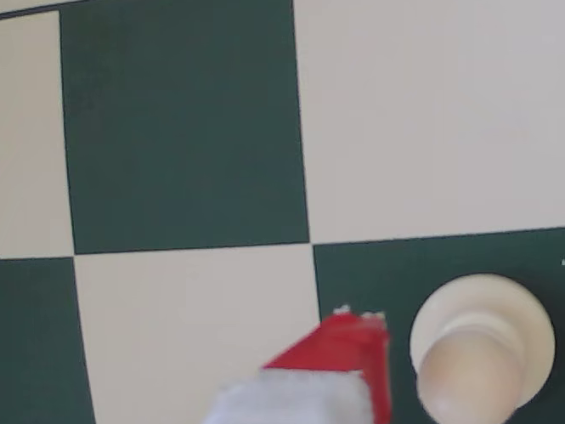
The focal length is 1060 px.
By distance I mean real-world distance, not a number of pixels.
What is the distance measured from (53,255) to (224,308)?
0.094 feet

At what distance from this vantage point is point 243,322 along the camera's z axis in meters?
0.148

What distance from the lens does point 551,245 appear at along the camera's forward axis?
13.6 cm

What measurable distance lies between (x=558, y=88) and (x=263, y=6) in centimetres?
4.2

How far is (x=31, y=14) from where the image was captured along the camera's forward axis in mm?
154

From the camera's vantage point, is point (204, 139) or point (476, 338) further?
point (204, 139)

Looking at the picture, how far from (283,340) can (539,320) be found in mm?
36

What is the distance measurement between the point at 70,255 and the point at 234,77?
3.7 centimetres

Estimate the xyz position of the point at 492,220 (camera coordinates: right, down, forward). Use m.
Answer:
(0.028, 0.001, 0.138)

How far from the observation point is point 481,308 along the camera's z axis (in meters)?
0.129

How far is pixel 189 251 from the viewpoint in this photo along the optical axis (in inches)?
5.88

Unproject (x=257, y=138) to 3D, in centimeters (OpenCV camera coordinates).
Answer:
(-0.3, -1.0, 14.6)

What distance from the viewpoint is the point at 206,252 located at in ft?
0.488

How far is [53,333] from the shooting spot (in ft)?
0.512

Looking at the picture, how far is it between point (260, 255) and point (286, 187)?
0.010 m

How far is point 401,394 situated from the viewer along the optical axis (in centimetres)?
14.2

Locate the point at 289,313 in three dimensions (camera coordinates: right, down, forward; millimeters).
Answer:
(1, 14, 146)

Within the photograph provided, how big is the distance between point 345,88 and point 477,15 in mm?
20

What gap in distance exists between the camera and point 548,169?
0.445ft
